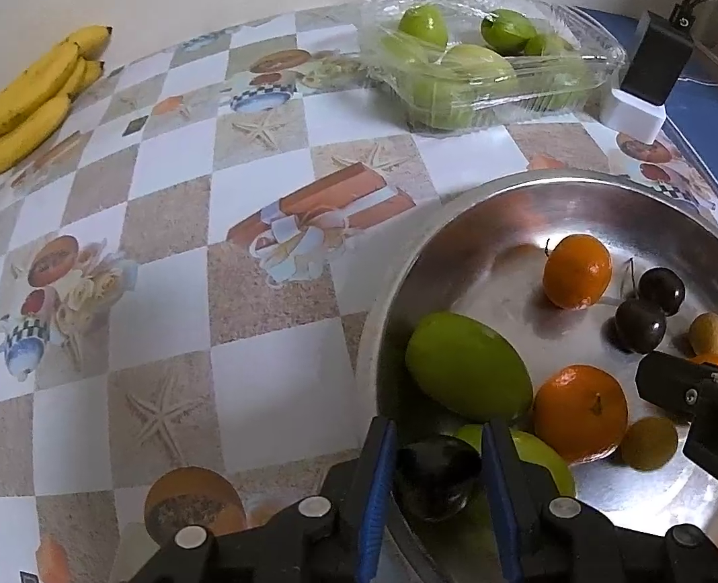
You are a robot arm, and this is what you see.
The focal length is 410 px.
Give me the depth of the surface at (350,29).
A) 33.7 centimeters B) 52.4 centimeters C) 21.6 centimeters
A)
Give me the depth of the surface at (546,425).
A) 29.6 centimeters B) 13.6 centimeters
B)
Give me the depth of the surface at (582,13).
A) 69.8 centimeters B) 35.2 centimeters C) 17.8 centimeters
B)
